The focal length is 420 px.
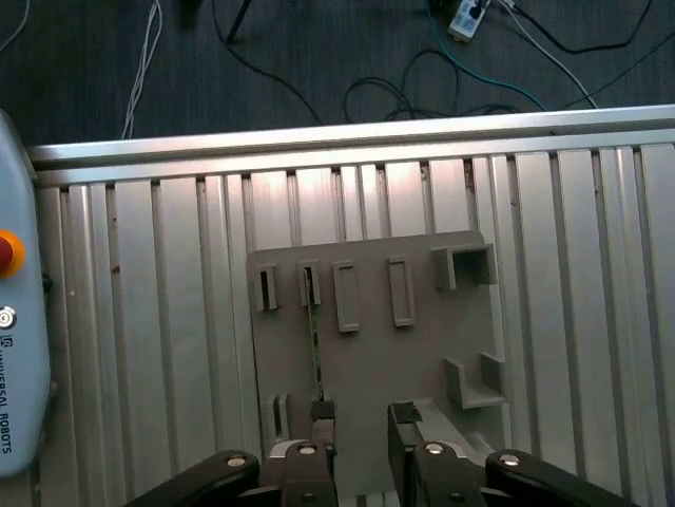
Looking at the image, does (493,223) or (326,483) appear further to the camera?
(493,223)

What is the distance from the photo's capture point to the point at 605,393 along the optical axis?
0.371 metres

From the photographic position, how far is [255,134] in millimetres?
368

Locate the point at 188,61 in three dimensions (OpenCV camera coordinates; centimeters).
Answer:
(-43.1, -57.8, 121.2)

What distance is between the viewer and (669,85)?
127.9cm

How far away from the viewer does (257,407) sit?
36.4 centimetres

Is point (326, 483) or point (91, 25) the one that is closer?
point (326, 483)

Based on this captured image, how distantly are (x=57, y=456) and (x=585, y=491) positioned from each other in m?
0.409

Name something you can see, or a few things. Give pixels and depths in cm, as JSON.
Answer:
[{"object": "holder tray", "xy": [422, 359], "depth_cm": 36.0}]

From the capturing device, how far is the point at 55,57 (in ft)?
3.969

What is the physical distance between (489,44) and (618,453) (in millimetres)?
1220

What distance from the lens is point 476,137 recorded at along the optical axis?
381mm

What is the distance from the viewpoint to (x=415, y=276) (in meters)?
0.362

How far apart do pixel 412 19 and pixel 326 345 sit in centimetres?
120.5

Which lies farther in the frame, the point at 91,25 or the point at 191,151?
the point at 91,25

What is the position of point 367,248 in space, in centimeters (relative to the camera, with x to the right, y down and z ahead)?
(2.7, -0.9, 36.1)

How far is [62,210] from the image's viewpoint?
14.39 inches

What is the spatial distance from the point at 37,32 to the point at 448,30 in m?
1.215
